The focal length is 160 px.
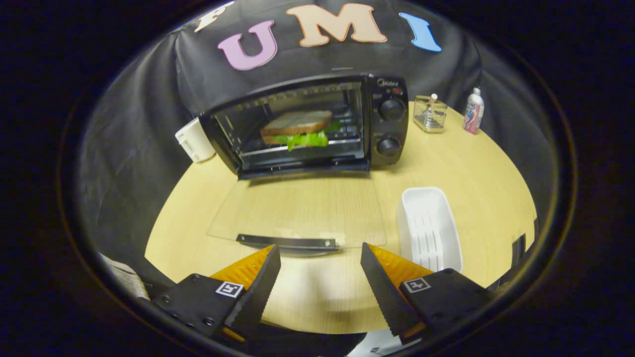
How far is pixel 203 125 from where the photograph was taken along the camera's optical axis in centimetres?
21.5

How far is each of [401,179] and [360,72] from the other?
222mm

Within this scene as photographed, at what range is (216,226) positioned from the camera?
10.41 inches

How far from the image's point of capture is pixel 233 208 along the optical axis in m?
0.291

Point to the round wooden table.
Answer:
(476, 178)

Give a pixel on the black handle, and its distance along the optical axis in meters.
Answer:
[287,242], 0.198 meters

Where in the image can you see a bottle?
(473,111)

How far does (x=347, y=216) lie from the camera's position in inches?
9.67

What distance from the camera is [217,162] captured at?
1.405 feet

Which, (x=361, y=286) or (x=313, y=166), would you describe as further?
(x=313, y=166)

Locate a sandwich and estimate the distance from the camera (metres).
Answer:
(297, 126), 0.261 metres

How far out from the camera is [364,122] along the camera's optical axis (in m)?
0.228

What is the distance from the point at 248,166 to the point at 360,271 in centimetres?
30.5

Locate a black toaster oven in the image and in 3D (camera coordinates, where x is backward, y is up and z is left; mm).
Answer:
(387, 124), at (-217, 106, -101)

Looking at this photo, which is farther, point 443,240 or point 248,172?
point 248,172

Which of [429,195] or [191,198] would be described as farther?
[191,198]

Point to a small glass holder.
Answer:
(430, 114)

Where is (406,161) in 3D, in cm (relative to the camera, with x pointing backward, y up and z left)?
(-30.9, 5.8, -18.1)

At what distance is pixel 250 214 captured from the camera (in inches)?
10.84

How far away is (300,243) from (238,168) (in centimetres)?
22.5

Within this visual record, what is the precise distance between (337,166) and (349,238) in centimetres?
14.6

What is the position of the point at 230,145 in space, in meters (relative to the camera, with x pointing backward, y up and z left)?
(-0.271, 0.088, 0.175)

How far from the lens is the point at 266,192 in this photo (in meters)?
0.306
